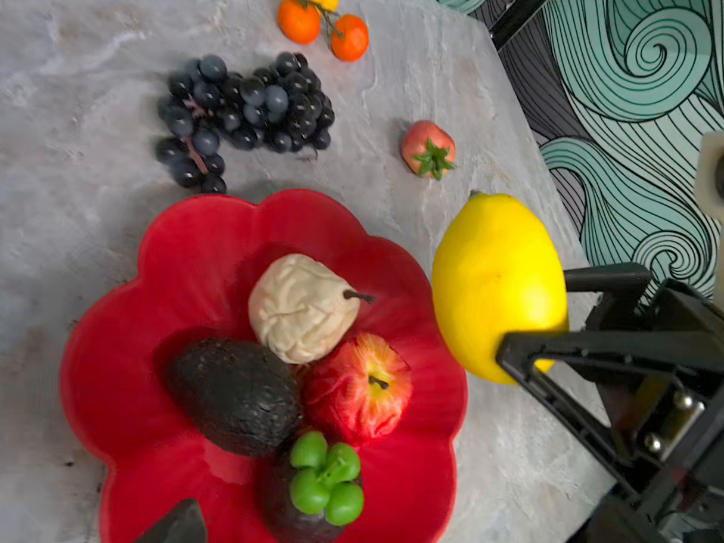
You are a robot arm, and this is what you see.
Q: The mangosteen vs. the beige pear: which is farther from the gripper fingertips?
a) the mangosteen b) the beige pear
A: b
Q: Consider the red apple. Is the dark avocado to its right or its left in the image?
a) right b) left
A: b
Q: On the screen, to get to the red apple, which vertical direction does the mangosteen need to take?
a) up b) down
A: a
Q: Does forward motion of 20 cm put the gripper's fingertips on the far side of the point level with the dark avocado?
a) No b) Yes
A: b
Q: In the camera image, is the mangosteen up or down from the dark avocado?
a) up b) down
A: b
